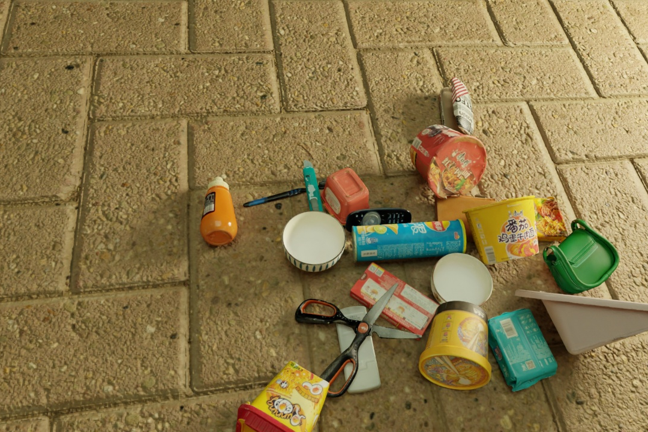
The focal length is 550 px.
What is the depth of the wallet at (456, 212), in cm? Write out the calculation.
Opposite edges: (435, 201), (495, 201)
Actual size ≈ 12.2 cm
Size in pixels = 495 - 435 = 60 px
Distance = focal length · actual size / size in pixels = 550 · 12.2 / 60 = 111.8 cm
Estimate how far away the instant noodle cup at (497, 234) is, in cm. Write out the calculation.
Opposite edges: (464, 213), (535, 198)
Actual size ≈ 13.6 cm
Size in pixels = √((535 - 464)² + (213 - 198)²) = 73 px
Distance = focal length · actual size / size in pixels = 550 · 13.6 / 73 = 102.5 cm
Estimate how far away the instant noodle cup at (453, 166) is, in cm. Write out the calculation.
Opposite edges: (411, 160), (486, 160)
Actual size ≈ 15.5 cm
Size in pixels = 486 - 411 = 75 px
Distance = focal length · actual size / size in pixels = 550 · 15.5 / 75 = 113.7 cm
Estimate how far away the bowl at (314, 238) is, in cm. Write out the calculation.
Opposite edges: (282, 241), (345, 241)
Actual size ≈ 11.9 cm
Size in pixels = 345 - 282 = 63 px
Distance = focal length · actual size / size in pixels = 550 · 11.9 / 63 = 103.9 cm
